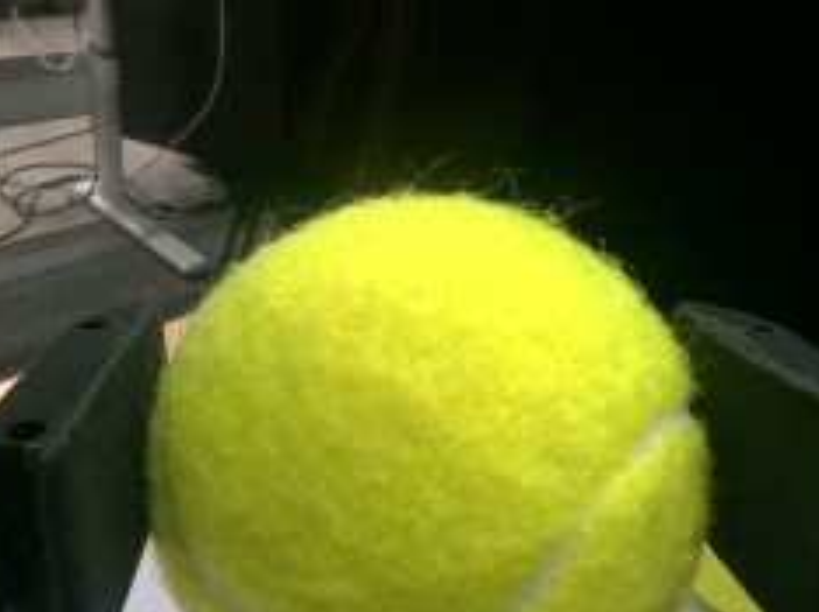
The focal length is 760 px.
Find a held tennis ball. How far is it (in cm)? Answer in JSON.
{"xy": [432, 473], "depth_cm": 7.7}
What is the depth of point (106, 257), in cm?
183.2
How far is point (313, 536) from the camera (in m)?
0.080
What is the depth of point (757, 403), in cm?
9.1
